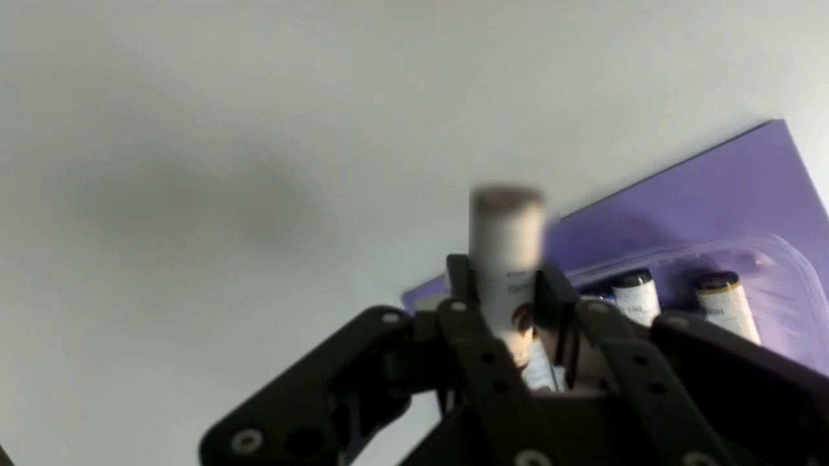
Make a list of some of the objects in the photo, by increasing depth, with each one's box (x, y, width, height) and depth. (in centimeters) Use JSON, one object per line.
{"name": "purple sheet", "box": [403, 120, 426, 252], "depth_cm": 28.5}
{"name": "clear plastic container", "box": [565, 236, 264, 138], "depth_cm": 29.1}

